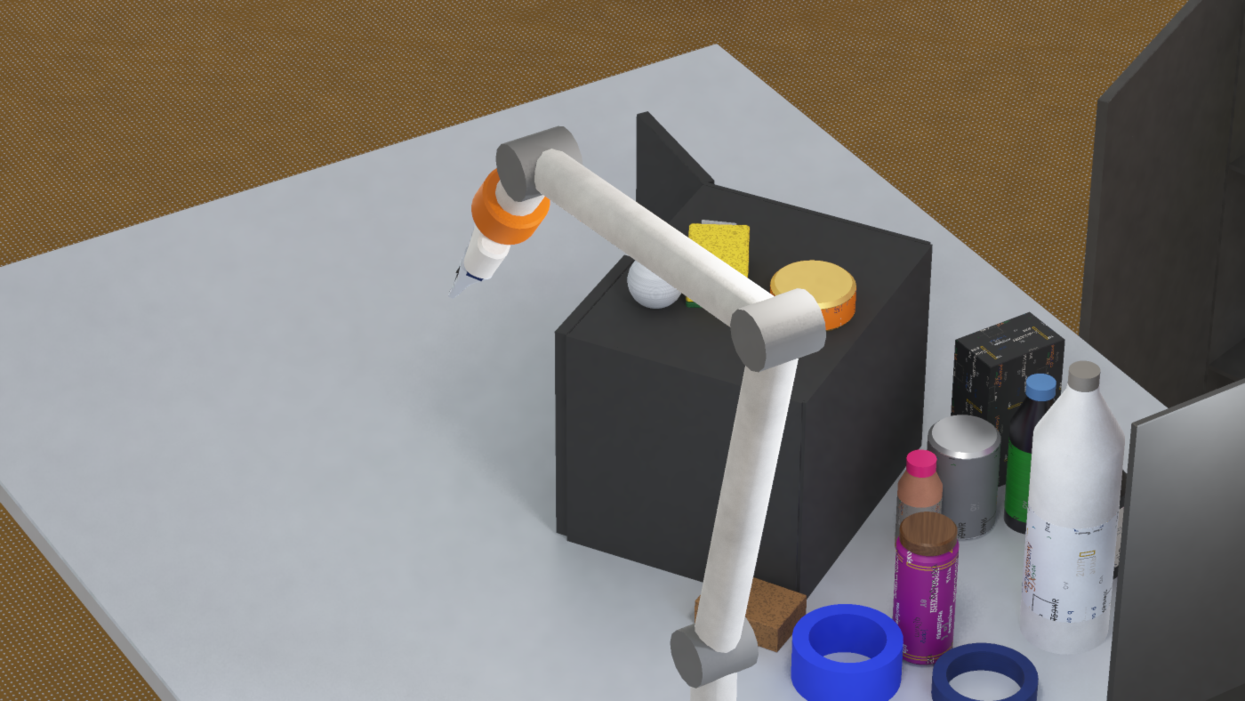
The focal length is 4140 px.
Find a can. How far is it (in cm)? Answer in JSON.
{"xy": [823, 286], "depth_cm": 409.3}
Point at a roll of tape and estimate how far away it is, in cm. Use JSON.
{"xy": [849, 637], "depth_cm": 406.8}
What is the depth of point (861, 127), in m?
6.640
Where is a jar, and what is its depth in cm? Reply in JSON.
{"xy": [926, 585], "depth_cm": 399.9}
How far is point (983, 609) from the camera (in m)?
4.135
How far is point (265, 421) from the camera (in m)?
4.396
